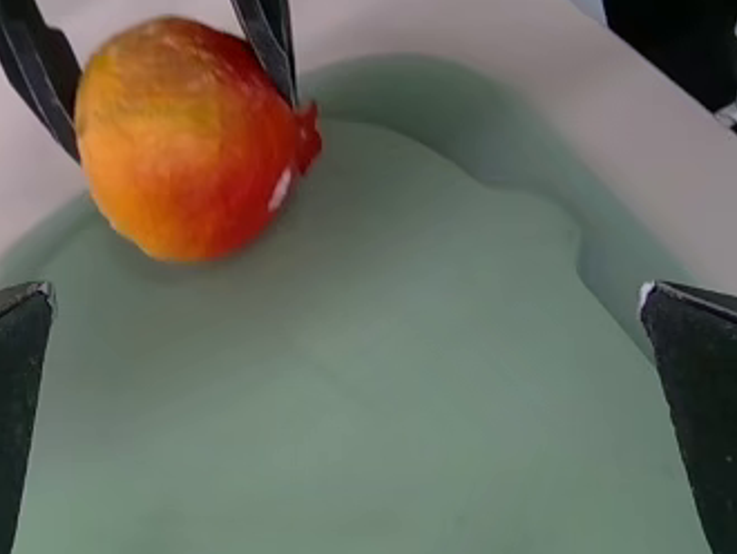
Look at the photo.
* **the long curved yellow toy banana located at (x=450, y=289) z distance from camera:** no long curved yellow toy banana visible
